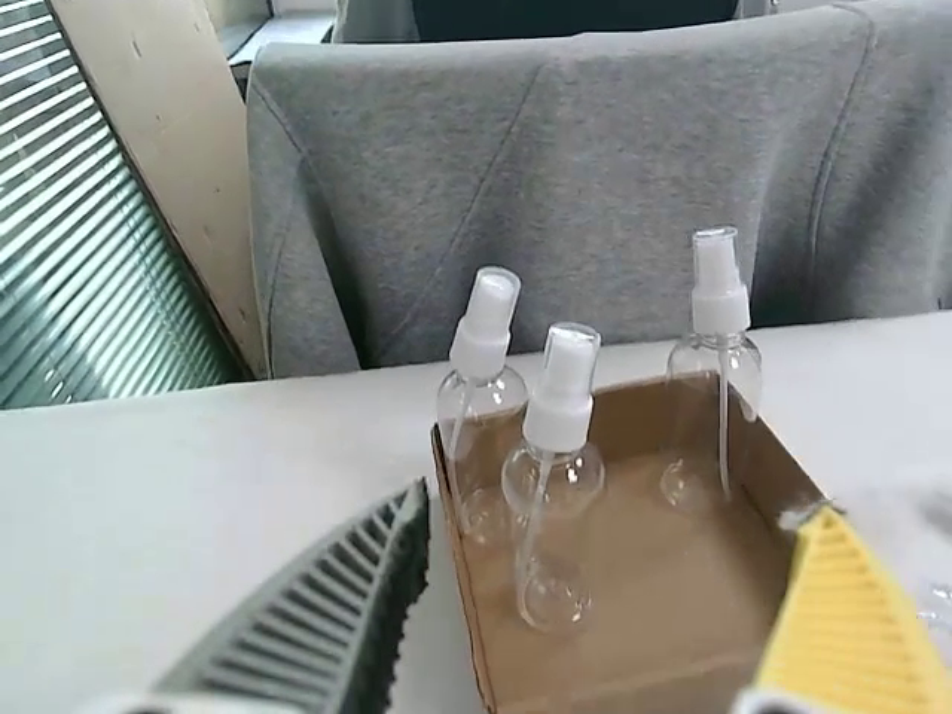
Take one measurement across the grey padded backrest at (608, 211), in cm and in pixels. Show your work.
Physical span ≈ 21.0 cm
Edge pixels: (594, 34), (619, 341)
Span in the image = √((619 − 594)² + (341 − 34)²) = 308 px
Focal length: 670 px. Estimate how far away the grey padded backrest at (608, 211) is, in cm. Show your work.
Distance = focal length × physical span ÷ span in the image = 670 × 21.0 ÷ 308 = 45.7 cm
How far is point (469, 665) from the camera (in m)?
0.309
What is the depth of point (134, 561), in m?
0.389
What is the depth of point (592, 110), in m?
0.402
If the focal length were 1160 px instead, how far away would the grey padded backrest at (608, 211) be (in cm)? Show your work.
Distance = focal length × physical span ÷ span in the image = 1160 × 21.0 ÷ 308 = 79.1 cm
